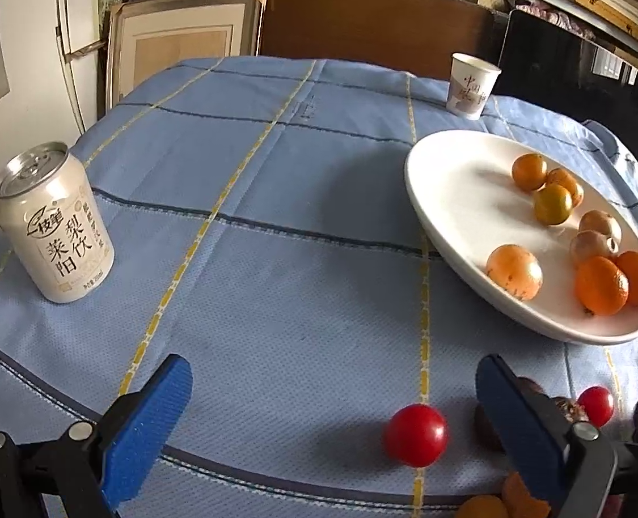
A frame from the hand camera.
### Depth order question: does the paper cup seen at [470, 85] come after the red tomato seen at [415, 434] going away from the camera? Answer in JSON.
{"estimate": true}

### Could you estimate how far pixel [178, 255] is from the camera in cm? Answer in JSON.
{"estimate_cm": 22.6}

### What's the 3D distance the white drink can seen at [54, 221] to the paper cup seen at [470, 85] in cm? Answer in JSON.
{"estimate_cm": 48.5}

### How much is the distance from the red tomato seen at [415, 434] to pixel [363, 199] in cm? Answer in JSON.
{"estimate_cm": 19.4}

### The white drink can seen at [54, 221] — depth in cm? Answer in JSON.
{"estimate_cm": 14.9}

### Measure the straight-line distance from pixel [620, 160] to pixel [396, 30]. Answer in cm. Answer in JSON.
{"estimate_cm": 90.6}

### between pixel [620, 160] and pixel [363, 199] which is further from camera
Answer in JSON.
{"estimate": "pixel [620, 160]"}

